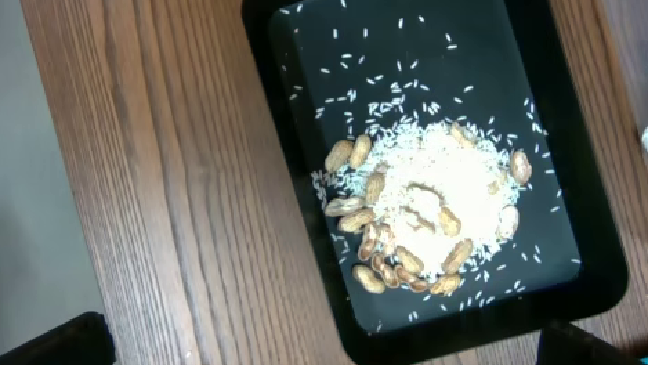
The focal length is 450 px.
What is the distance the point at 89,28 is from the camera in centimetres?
33.8

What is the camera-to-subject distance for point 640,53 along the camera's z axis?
0.292 metres

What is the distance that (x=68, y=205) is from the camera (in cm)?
115.6

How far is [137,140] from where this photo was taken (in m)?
0.339

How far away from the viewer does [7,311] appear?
1.184 meters

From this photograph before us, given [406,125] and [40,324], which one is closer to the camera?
[406,125]

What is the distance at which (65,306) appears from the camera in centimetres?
116.5

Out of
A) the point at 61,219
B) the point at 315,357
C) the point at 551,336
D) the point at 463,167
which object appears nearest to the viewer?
the point at 551,336

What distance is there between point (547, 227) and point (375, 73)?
0.165m

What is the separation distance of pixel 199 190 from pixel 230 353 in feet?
0.411

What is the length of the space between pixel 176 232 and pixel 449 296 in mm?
208

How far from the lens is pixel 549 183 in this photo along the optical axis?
317 millimetres

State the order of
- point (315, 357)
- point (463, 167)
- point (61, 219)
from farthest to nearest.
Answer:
point (61, 219), point (315, 357), point (463, 167)

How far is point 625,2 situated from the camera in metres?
0.291

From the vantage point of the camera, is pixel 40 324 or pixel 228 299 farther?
pixel 40 324

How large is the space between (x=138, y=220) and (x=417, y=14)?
256 millimetres

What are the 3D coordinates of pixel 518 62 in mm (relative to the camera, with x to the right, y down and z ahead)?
(138, -85, 315)

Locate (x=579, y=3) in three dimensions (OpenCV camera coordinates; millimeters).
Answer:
(181, -126, 313)

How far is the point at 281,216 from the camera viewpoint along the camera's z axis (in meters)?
0.333

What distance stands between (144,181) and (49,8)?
5.97 inches

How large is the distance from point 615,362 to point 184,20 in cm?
33.6

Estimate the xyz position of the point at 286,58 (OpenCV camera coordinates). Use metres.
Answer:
(-0.027, -0.090, 0.327)

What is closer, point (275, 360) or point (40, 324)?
point (275, 360)
